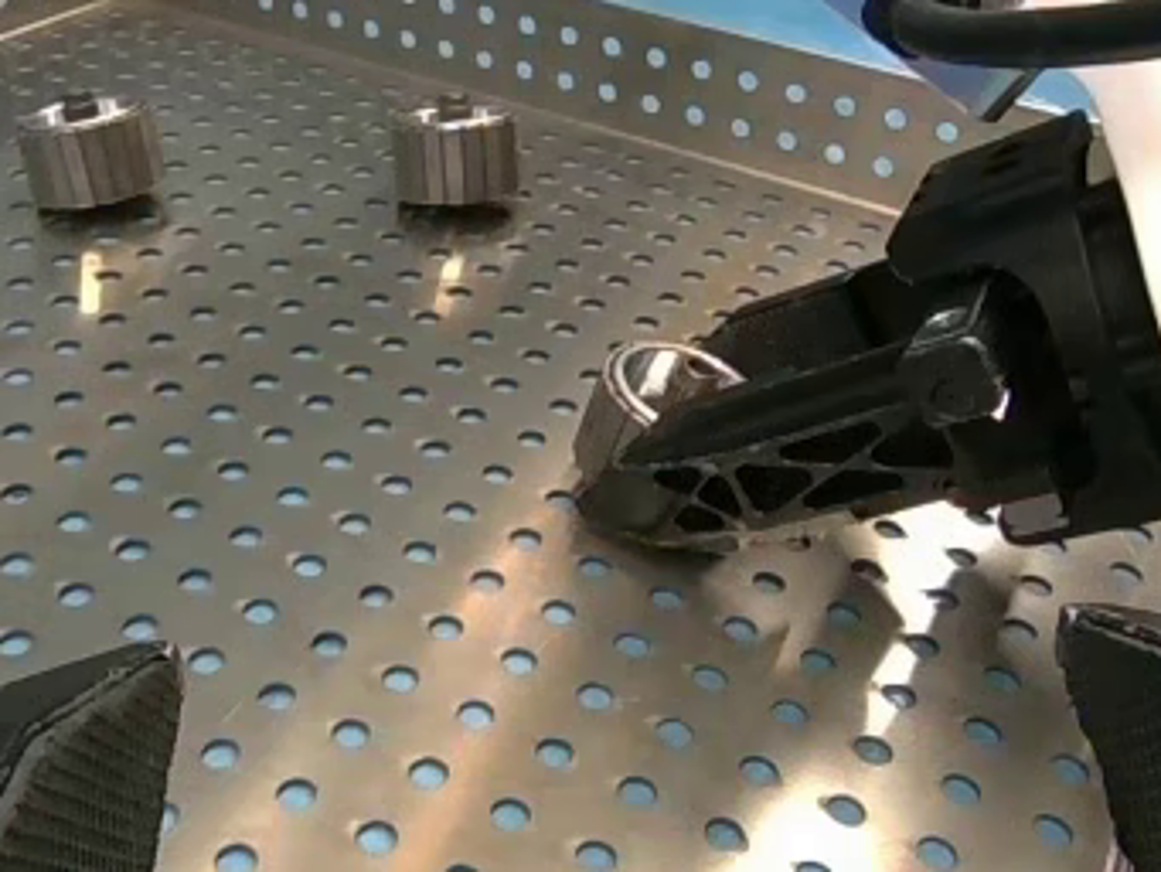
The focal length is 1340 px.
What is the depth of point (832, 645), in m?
0.241
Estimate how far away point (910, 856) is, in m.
0.208
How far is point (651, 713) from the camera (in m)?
0.226
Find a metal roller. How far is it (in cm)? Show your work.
Position in the image: (93, 154)
Edge pixels: (24, 166), (156, 133)
Apparent size = sqrt((156 - 24)^2 + (166 - 133)^2) = 136 px
Physical size: about 3.4 cm
Distance from the camera = focal length * physical size / apparent size = 1340 * 3.4 / 136 = 33.5 cm
